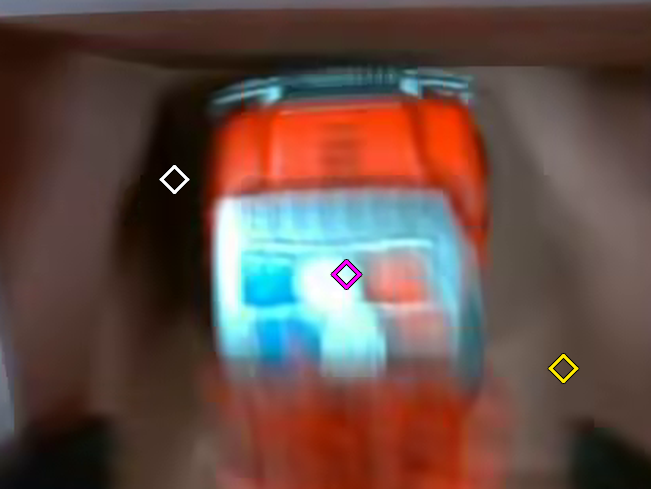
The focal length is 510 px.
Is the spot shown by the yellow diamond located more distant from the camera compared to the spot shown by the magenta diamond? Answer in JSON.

{"result": true}

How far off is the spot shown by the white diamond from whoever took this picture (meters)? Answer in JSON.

{"result_m": 0.149}

